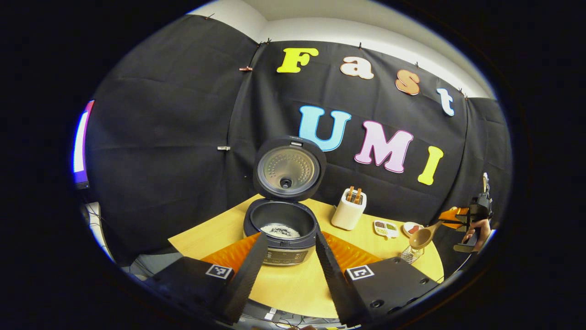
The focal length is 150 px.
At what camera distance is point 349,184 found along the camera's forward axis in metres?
0.91

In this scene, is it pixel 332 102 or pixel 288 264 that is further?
pixel 332 102

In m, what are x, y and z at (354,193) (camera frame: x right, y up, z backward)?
(0.306, -0.155, -0.739)

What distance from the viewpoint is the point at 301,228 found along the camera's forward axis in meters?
0.47

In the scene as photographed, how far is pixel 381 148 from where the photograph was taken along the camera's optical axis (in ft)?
2.66

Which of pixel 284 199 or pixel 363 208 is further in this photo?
pixel 363 208

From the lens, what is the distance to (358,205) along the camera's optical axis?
60.1 cm

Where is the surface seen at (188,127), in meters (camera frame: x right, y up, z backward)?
(-0.625, 0.267, -0.652)

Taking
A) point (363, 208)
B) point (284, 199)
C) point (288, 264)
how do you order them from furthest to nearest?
point (363, 208), point (284, 199), point (288, 264)

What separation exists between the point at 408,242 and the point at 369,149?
2.220 feet

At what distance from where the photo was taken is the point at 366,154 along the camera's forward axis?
2.783 ft

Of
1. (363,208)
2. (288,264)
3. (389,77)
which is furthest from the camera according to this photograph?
(389,77)

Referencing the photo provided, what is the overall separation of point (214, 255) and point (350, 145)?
913 millimetres

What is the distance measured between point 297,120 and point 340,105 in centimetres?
30.8

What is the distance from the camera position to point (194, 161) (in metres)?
0.76

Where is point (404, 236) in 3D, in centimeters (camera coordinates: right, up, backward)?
(59.7, -43.1, -56.8)

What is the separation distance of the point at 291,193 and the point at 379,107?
0.81 meters

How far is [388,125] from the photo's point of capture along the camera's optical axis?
0.77m

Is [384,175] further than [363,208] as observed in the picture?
Yes

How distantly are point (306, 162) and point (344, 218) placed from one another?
37.3cm

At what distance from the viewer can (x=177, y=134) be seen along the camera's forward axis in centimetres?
59.6

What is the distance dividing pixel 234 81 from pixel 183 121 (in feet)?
1.70

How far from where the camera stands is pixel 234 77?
82.7cm
